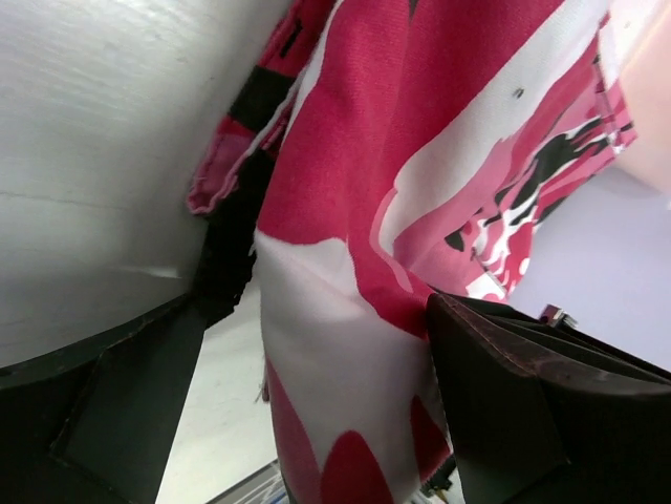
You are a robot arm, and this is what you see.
[request] What's the fingertip-to-target distance if the target is the fabric at (x=448, y=121)?
[reply] 7.9 centimetres.
